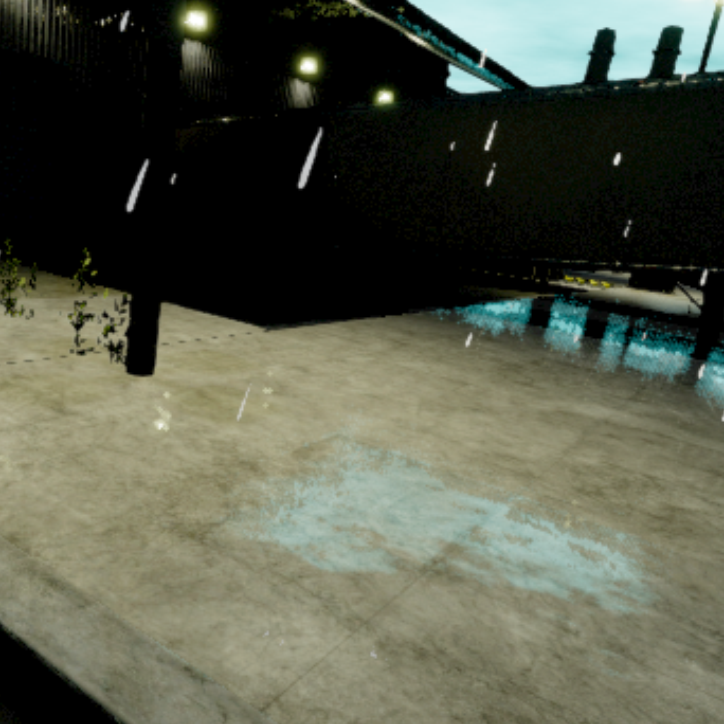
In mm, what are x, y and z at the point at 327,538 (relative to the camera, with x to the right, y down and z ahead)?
(-182, 847, 3207)

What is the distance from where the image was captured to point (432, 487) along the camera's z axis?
4.08m

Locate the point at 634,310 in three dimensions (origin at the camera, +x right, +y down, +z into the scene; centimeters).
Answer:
(646, -122, 1781)

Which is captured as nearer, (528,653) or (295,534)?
(528,653)

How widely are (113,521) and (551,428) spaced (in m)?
3.90

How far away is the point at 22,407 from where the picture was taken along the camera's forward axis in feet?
13.6

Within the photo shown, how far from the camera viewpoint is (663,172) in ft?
36.2

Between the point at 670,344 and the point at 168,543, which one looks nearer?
the point at 168,543

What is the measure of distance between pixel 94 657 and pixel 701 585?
2.85 metres

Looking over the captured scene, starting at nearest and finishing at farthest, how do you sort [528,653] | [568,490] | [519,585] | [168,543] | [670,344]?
1. [528,653]
2. [168,543]
3. [519,585]
4. [568,490]
5. [670,344]

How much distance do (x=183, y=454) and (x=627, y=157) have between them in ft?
31.6

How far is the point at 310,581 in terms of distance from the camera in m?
2.81

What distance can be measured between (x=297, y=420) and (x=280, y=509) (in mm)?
1506

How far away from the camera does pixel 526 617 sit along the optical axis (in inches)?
113

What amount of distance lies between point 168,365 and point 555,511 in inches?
133

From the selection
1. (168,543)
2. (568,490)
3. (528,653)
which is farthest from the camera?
(568,490)

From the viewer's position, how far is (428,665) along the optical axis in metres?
2.43

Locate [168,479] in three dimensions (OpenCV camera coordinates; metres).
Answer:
(-1.05, 0.64, 3.51)

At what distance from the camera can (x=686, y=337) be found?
13640mm

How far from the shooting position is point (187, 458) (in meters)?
3.84

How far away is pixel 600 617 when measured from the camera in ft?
9.85

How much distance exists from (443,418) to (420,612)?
2.92 metres

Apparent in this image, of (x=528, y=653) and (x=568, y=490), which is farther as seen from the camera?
(x=568, y=490)
